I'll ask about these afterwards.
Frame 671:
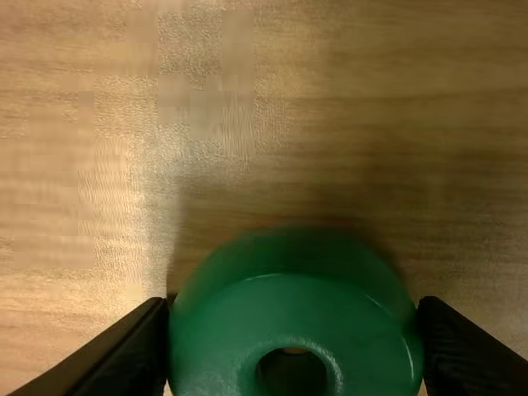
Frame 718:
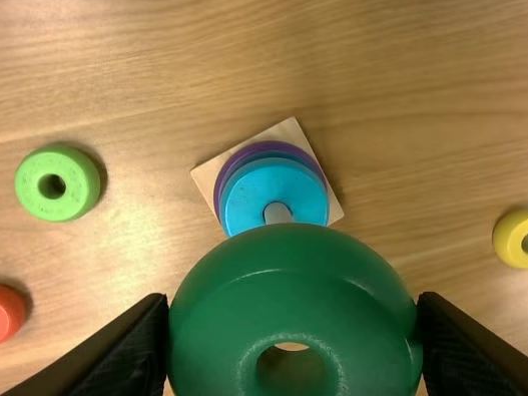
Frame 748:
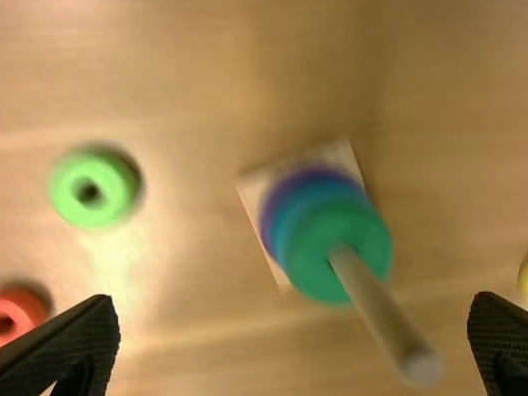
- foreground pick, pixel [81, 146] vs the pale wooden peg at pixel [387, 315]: the pale wooden peg at pixel [387, 315]
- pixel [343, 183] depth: 23.7 cm
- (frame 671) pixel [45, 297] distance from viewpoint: 10.0 cm
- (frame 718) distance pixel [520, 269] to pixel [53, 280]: 38.4 cm
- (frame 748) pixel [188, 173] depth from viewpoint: 27.8 cm
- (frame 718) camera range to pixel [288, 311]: 7.2 cm
